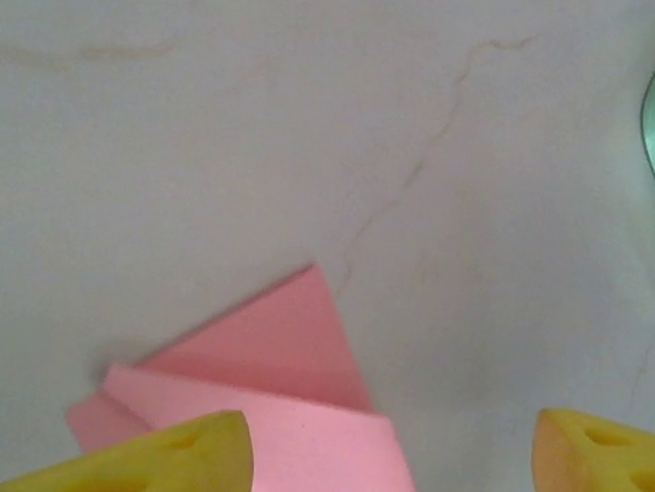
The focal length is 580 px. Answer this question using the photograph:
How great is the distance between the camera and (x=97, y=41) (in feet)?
0.586

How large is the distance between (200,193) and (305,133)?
0.166 ft

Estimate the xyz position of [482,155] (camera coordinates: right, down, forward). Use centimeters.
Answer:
(8.0, -4.7, 29.1)

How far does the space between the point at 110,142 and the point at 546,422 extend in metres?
0.150

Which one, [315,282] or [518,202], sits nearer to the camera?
[315,282]

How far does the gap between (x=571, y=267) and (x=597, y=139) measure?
9.4 cm

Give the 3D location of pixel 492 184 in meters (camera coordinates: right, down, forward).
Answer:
(0.087, -0.032, 0.295)

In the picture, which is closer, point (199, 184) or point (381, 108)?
point (199, 184)

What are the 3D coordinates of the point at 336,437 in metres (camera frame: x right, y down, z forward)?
(0.004, 0.074, 0.226)

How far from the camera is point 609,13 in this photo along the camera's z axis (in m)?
0.383

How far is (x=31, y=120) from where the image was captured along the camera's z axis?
0.168 m

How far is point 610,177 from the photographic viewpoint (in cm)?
37.8

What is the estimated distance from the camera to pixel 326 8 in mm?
232

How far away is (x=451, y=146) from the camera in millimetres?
277

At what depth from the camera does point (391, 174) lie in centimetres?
25.2

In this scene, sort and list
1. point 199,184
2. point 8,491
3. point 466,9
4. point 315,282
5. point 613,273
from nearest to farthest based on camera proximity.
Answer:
point 8,491, point 199,184, point 315,282, point 466,9, point 613,273

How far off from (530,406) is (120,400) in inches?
8.74

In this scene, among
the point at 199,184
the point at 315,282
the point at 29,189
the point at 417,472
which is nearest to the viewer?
the point at 29,189

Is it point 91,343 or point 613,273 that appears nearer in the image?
point 91,343

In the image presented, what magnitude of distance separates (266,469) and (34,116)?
0.137 m

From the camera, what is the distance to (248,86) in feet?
0.689

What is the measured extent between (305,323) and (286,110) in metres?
0.082

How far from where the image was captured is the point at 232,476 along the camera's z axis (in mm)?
87
